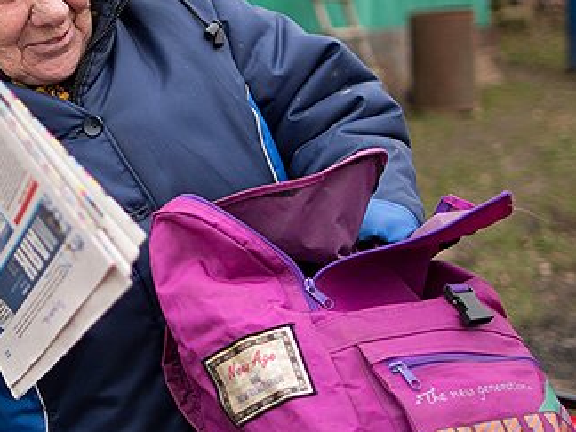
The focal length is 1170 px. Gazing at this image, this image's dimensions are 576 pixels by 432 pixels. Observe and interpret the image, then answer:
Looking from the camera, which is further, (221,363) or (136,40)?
(136,40)

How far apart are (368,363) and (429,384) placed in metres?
0.07

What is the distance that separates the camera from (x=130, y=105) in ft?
5.47

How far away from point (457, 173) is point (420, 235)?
7.47 m

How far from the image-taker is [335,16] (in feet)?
40.2

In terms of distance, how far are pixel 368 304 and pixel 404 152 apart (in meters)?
0.47

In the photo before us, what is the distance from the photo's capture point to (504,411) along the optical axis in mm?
1306

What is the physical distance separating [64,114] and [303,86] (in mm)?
409

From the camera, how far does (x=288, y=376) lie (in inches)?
49.7

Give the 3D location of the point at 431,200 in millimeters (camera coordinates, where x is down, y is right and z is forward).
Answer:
(-107, 998, 8336)

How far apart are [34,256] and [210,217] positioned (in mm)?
206

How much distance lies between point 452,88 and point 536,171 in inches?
110

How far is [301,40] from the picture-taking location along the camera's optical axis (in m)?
1.88

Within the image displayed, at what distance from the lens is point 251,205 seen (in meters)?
1.43

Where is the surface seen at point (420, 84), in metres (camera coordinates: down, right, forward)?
(-1.28, 1.28, 11.61)

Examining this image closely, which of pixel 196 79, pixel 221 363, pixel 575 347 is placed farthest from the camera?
pixel 575 347

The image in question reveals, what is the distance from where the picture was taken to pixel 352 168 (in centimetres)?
143

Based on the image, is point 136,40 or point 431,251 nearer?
point 431,251

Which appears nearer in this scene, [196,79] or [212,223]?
[212,223]

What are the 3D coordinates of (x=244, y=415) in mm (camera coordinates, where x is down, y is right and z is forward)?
(218, -48, 1267)

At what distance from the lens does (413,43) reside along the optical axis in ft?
38.1

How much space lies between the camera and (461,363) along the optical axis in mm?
1340

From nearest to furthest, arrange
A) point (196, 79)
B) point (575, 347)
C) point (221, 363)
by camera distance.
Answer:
point (221, 363) → point (196, 79) → point (575, 347)
